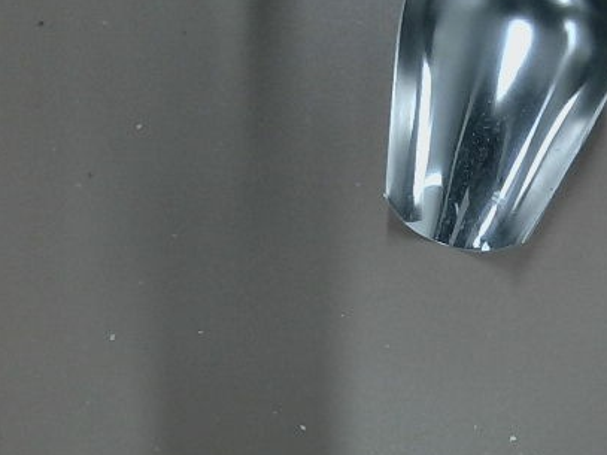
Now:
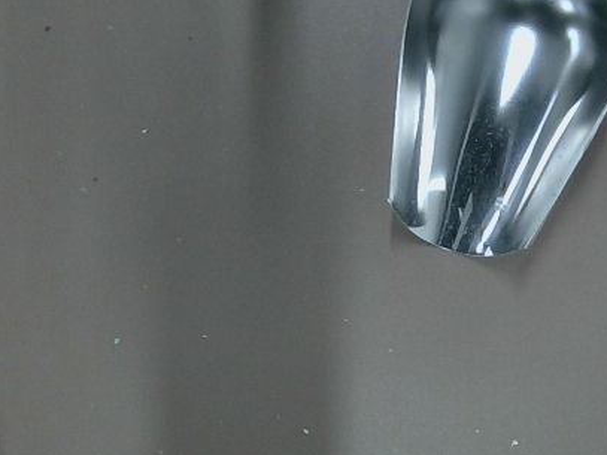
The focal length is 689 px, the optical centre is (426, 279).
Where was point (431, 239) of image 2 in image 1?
[428, 234]
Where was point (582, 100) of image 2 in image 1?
[580, 93]
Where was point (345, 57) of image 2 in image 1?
[341, 51]
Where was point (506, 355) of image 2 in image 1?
[504, 351]
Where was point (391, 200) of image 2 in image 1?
[387, 195]
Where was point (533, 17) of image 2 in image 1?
[530, 9]
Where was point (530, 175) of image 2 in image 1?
[527, 168]
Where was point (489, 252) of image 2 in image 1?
[487, 247]
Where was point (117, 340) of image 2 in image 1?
[112, 337]
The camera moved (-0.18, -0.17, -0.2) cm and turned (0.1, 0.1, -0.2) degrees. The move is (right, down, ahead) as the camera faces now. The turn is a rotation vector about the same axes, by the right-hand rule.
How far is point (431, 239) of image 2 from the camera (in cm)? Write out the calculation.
Match in image 1: (428, 234)
Lens distortion: small
Without the rotation = (428, 234) rotated by (-0.1, -0.1, 0.2) degrees = (427, 235)
Parallax in x = 427 - 431 = -4 px, too small to triangulate
Depth by eye ~ 32.4 cm
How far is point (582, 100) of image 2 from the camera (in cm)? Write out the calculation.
Match in image 1: (580, 93)
Lens distortion: small
Without the rotation = (580, 93) rotated by (-0.1, -0.1, 0.2) degrees = (579, 95)
Parallax in y = 95 - 100 = -5 px, too small to triangulate
Depth by eye ~ 30.6 cm
